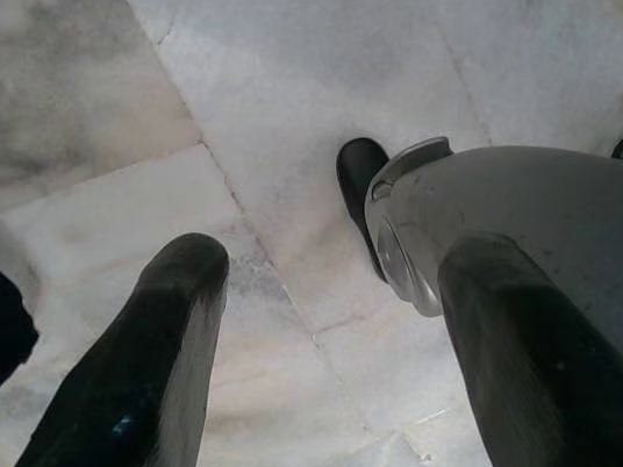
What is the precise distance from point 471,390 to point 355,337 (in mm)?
550

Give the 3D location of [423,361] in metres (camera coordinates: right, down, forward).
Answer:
(0.152, 0.175, 0.637)

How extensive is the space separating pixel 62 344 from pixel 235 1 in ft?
1.667

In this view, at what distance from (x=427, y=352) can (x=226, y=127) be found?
1.297 feet

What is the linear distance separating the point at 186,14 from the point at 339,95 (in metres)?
0.204

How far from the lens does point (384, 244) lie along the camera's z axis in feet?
0.963

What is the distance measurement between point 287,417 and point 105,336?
64.3cm

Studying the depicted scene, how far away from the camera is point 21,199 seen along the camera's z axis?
598mm

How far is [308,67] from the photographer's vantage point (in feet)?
1.840

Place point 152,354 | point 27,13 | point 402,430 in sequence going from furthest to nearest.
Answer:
point 402,430
point 27,13
point 152,354

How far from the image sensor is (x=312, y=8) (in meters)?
0.548

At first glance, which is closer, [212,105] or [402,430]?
[212,105]

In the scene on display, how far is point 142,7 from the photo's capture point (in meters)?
0.550

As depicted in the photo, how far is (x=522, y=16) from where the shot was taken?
1.808ft

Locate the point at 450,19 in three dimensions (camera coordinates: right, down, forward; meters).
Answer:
(0.161, -0.248, 0.550)

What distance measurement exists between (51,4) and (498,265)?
642 mm

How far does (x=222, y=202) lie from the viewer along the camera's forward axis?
59.5 centimetres

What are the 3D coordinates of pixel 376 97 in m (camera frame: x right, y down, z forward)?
(0.077, -0.163, 0.567)

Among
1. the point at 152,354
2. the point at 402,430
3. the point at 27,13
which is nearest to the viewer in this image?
the point at 152,354

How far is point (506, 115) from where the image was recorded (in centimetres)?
57.3

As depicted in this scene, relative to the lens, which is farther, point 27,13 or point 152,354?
point 27,13

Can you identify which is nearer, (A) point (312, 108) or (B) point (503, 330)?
(B) point (503, 330)

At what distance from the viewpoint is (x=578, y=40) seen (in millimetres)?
556
